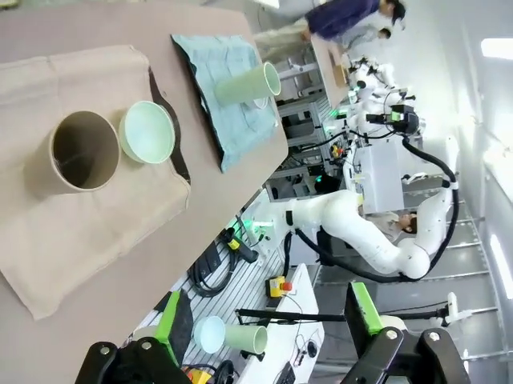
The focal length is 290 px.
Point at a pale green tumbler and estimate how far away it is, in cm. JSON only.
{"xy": [247, 84], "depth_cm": 67.9}
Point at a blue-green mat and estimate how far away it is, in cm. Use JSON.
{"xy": [228, 105], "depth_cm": 76.5}
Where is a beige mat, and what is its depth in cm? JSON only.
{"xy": [73, 241], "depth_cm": 37.3}
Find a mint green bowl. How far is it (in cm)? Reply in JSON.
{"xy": [148, 132], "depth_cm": 49.2}
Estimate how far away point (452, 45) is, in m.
3.473
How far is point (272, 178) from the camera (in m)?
3.098
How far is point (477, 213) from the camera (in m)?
3.863
